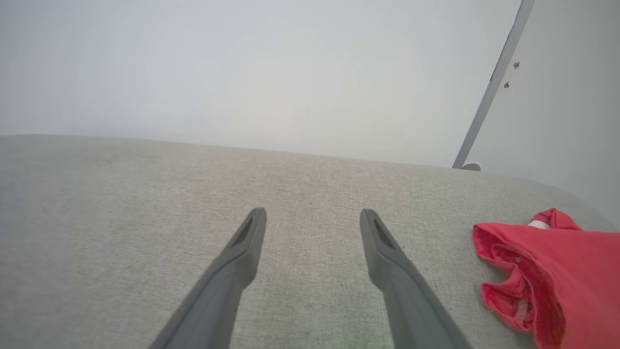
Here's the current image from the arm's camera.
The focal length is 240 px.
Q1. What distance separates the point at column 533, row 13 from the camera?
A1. Roughly 37.8 cm.

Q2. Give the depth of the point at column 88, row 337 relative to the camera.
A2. 14.7 cm.

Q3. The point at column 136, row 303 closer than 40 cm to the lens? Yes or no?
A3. Yes

